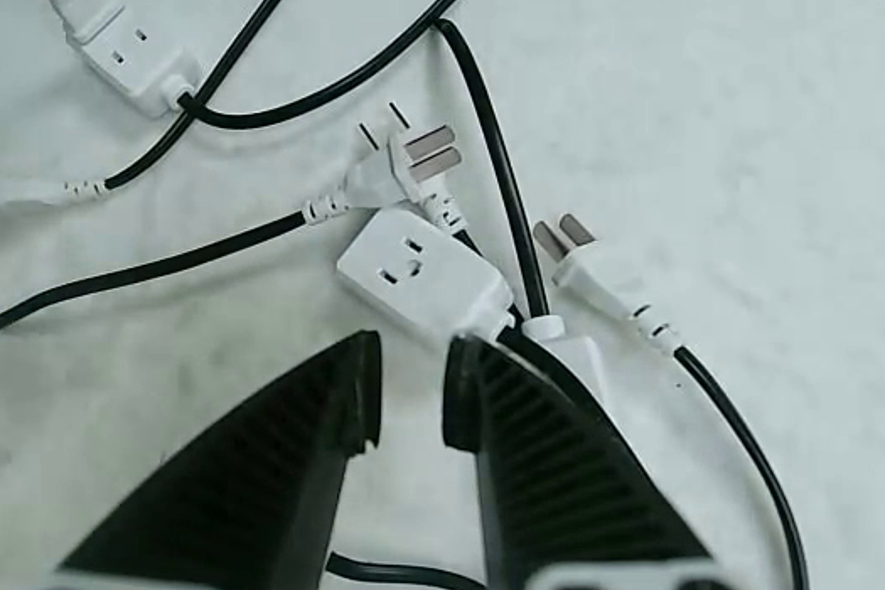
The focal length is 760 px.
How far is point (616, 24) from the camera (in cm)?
26.4
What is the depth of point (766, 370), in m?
0.212
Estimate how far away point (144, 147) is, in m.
0.297
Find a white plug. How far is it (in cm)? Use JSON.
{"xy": [403, 265], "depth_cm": 22.7}
